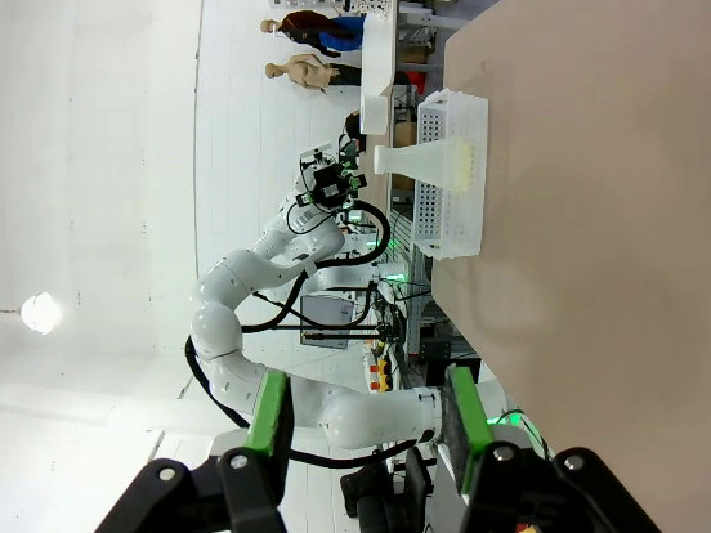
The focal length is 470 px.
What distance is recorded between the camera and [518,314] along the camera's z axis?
0.628 meters

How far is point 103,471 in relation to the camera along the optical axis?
2.461 meters

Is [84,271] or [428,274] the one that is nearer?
[428,274]

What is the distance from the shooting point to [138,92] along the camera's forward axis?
3586 millimetres

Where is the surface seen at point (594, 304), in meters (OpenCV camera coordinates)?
(0.250, 0.040, 0.443)

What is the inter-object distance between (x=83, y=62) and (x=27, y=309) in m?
2.356

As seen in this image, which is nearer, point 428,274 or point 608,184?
point 608,184

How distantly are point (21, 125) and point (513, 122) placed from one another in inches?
174.96

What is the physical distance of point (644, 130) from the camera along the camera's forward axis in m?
0.354

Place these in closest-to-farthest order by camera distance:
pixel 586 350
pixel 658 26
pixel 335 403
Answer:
1. pixel 658 26
2. pixel 586 350
3. pixel 335 403

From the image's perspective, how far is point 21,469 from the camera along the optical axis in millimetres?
2260

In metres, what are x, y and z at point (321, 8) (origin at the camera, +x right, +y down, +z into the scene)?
(-0.303, -2.319, 3.746)

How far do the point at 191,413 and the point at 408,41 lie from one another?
11.506 feet

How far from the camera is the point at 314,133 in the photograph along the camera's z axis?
4013 mm

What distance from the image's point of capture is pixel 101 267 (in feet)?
12.622

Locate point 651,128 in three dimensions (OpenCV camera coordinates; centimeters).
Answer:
(26.2, -12.3, 34.4)

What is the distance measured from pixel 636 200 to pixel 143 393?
379.0 cm

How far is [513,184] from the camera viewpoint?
0.644m

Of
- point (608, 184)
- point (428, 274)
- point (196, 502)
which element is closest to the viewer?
point (196, 502)

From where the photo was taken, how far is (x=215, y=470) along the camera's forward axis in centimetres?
11.0

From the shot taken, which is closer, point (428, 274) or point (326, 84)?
point (428, 274)

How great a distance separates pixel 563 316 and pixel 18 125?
462.2cm

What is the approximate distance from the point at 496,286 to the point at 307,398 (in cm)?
42.9
